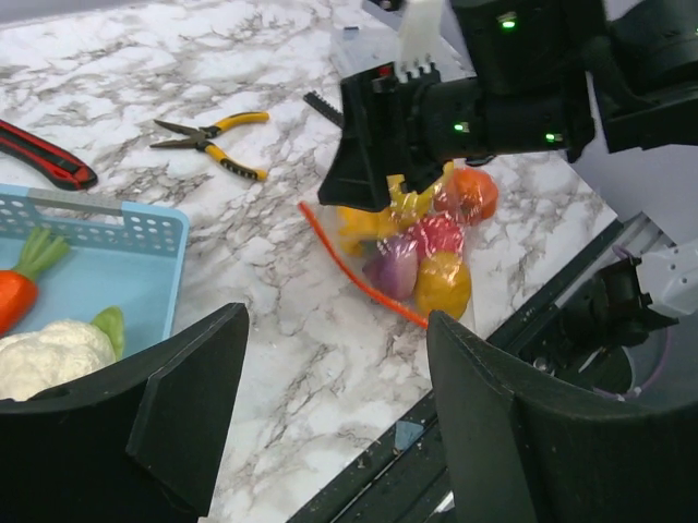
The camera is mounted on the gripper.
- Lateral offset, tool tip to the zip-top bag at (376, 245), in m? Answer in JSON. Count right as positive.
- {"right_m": 0.04}
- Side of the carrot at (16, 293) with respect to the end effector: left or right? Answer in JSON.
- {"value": "left"}
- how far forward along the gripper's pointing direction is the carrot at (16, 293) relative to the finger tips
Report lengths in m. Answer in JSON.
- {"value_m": 0.15}
